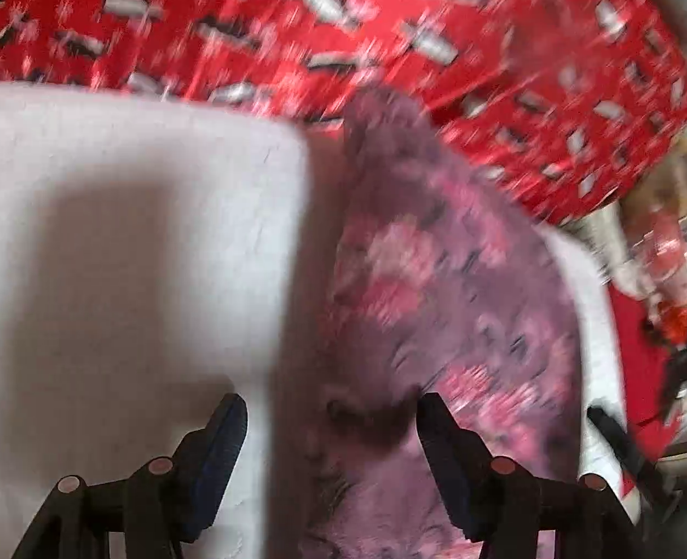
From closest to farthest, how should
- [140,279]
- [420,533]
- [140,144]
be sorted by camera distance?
1. [420,533]
2. [140,279]
3. [140,144]

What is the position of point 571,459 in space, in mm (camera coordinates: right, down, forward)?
(138, 102, 145)

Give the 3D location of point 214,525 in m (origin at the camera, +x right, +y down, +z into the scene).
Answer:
(-0.051, 0.097, 0.100)

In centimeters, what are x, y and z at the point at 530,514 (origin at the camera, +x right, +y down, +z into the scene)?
(4.1, 4.8, 5.0)

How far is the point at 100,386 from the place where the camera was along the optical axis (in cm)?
10.2

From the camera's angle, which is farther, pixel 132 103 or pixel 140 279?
pixel 132 103

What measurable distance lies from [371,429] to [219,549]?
0.083 m

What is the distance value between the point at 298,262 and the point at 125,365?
0.096 meters

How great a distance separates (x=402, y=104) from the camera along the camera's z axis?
0.170 m

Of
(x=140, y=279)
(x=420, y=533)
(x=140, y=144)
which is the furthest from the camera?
(x=140, y=144)

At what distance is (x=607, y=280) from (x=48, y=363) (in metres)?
0.678

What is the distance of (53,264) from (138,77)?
20.1 cm

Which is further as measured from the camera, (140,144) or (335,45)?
(335,45)

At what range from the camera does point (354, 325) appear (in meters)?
0.119

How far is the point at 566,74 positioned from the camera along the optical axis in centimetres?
21.0

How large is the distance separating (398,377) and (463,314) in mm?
43

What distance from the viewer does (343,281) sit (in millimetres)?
129

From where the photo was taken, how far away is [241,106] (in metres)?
0.264

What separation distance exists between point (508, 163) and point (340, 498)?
1.164 ft

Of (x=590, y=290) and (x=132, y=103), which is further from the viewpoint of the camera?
(x=590, y=290)

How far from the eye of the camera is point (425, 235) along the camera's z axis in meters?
0.137

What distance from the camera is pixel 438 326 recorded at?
126 mm

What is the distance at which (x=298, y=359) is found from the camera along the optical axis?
14.7cm
